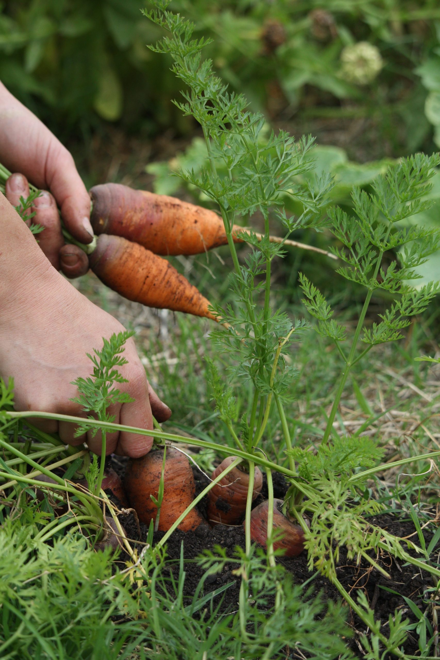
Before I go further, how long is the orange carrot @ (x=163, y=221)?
Approximately 17.5 centimetres.
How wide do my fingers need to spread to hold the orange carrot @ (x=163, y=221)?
Just about 4.1 centimetres.
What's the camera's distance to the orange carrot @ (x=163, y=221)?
Looks like 60.9 centimetres.
